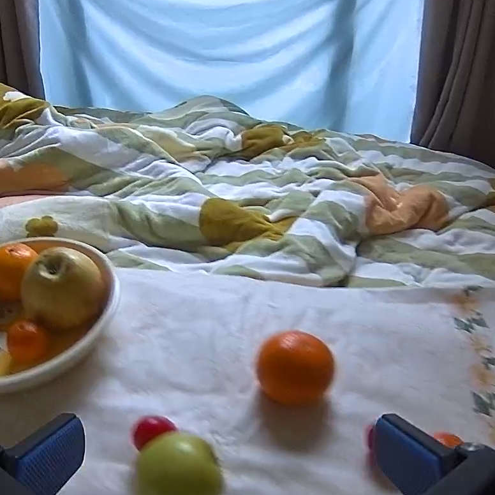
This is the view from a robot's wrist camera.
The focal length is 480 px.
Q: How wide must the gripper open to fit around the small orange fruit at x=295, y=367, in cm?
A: Around 5.5 cm, I'd say.
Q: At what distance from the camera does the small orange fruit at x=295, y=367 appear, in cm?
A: That's 32.2 cm.
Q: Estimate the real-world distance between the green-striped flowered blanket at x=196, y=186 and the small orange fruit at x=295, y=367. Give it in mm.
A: It's about 634 mm.
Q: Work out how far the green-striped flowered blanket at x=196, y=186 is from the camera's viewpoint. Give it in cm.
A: Somewhere near 88.7 cm.
